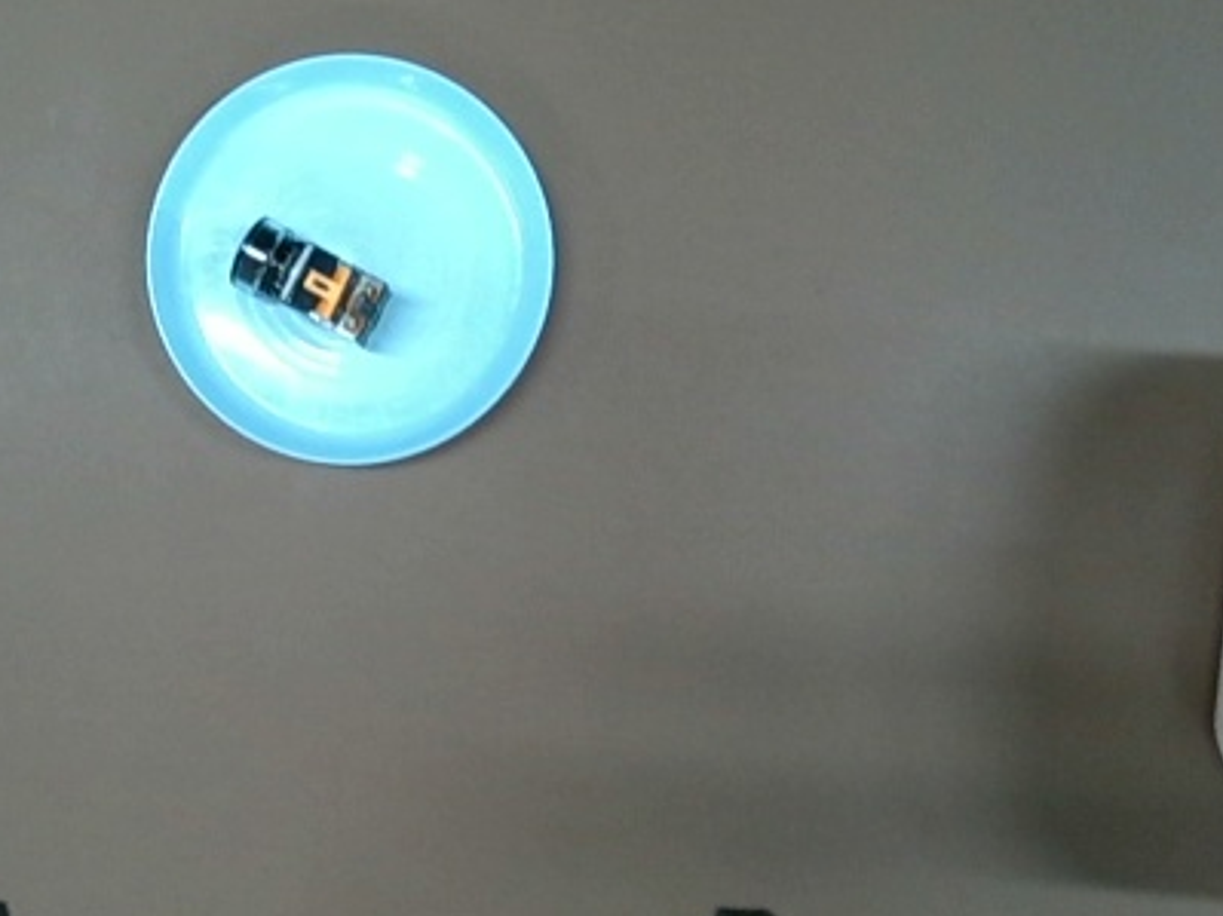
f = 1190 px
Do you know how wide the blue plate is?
18.5 centimeters.

